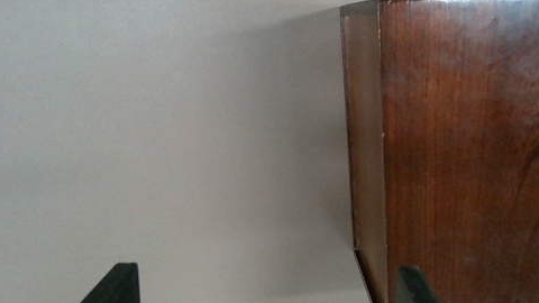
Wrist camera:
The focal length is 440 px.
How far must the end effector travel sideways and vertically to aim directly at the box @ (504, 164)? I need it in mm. Move 197 mm right and 7 mm up to align with the box.
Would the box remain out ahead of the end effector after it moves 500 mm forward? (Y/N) N
